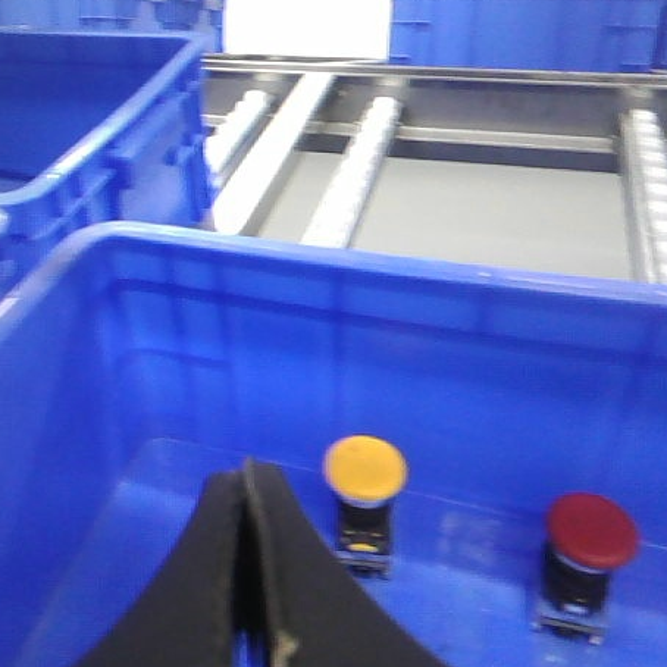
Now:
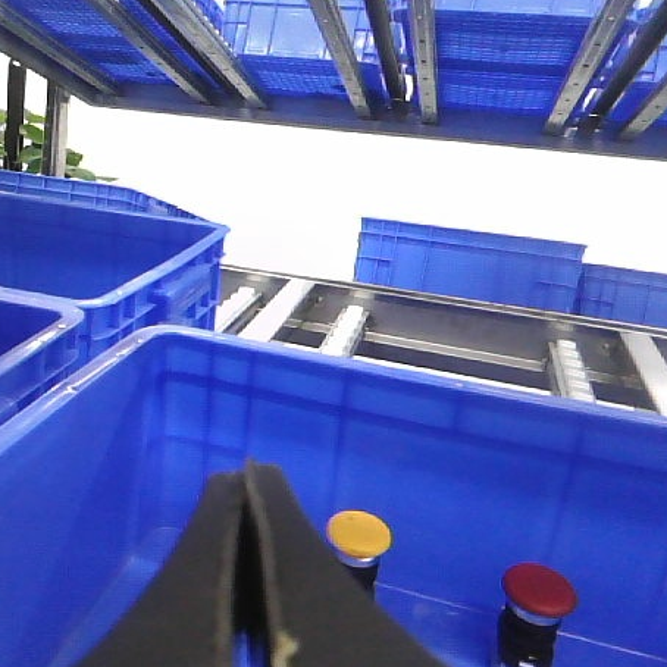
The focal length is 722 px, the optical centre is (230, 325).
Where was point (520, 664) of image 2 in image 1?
[566, 606]
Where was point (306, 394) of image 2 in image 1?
[290, 299]
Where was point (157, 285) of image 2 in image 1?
[112, 145]
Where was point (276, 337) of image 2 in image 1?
[293, 150]
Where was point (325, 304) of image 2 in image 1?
[348, 99]
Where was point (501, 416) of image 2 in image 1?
[545, 314]
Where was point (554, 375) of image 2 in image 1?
[626, 159]
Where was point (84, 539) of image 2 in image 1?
[44, 500]
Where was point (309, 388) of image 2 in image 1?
[293, 292]
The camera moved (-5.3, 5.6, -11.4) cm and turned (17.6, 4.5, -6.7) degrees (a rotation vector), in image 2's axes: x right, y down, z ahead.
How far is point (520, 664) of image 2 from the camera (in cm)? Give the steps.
In image 1: (566, 606)
Lens distortion: small
Without the rotation = (566, 606) rotated by (-17.6, -4.5, 6.7) degrees = (504, 934)
Parallax in y = 934 − 664 = 270 px
Pixels from centre = 934 − 325 = 609 px
Depth = (focal length × move down − pixels from centre × move ahead) ÷ parallax = (722 × 5.6 − 609 × (-11.4)) ÷ 270 = (4043.2 − (-6942.6)) ÷ 270 = 10985.8 ÷ 270 = 40.7 cm
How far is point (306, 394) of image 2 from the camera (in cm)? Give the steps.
In image 1: (290, 299)
Lens distortion: small
Without the rotation = (290, 299) rotated by (-17.6, -4.5, 6.7) degrees = (223, 529)
Parallax in y = 529 − 394 = 135 px
Pixels from centre = 529 − 325 = 204 px
Depth = (focal length × move down − pixels from centre × move ahead) ÷ parallax = (722 × 5.6 − 204 × (-11.4)) ÷ 135 = (4043.2 − (-2325.6)) ÷ 135 = 6368.8 ÷ 135 = 47.2 cm
